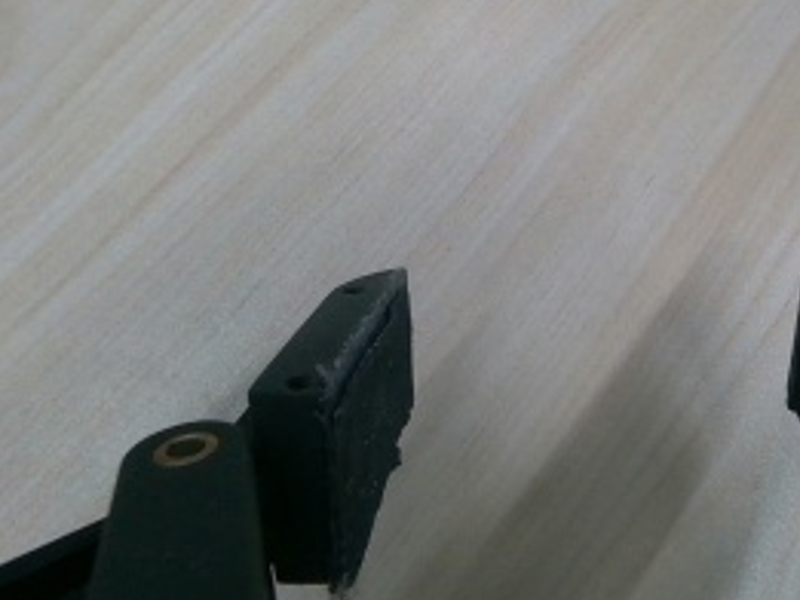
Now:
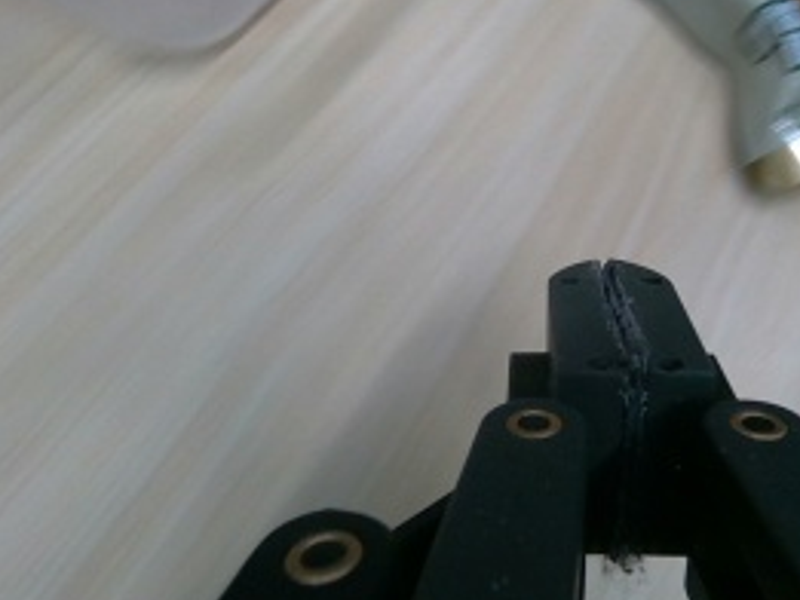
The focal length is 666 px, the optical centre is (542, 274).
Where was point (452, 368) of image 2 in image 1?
[733, 147]
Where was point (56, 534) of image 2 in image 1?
[373, 242]
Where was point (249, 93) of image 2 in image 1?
out of view
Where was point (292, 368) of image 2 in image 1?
[580, 127]
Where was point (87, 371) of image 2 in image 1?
[393, 106]
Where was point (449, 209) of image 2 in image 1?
[726, 0]
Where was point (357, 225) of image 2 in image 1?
[637, 5]
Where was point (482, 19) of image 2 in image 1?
out of view
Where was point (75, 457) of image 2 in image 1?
[386, 179]
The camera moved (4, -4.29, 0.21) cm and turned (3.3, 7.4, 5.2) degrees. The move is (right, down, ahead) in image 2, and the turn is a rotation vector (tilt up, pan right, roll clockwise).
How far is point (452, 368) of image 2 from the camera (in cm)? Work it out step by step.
Match in image 1: (733, 147)
Lens distortion: small
Corrected for the turn = (733, 147) rotated by (-3.3, -7.4, -5.2) degrees = (631, 177)
Parallax in y = 177 - 368 = -191 px
Pixels from centre = 177 - 274 = -97 px
Depth = (focal length · move down - pixels from centre · move ahead) / parallax = (666 · (-4.29) - (-97) · 0.21) / (-191) = (-2857.14 - (-20.37)) / (-191) = -2836.77 / (-191) = 14.9 cm
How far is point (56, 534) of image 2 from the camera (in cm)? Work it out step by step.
Match in image 1: (373, 242)
Lens distortion: small
Corrected for the turn = (373, 242) rotated by (-3.3, -7.4, -5.2) degrees = (277, 300)
Parallax in y = 300 - 534 = -234 px
Pixels from centre = 300 - 274 = 26 px
Depth = (focal length · move down - pixels from centre · move ahead) / parallax = (666 · (-4.29) - 26 · 0.21) / (-234) = (-2857.14 - 5.46) / (-234) = -2862.6 / (-234) = 12.2 cm
